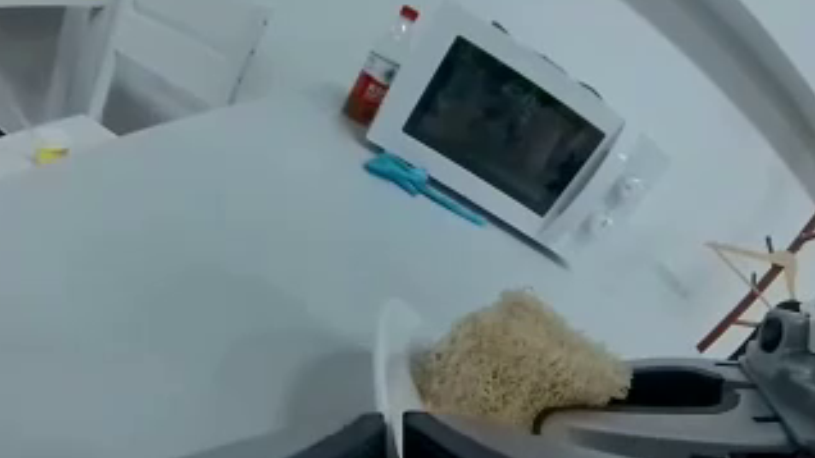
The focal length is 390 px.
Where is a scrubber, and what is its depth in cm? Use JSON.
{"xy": [511, 354], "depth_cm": 16.3}
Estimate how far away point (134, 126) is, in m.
1.044
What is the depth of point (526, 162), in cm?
56.0
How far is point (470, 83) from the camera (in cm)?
52.7
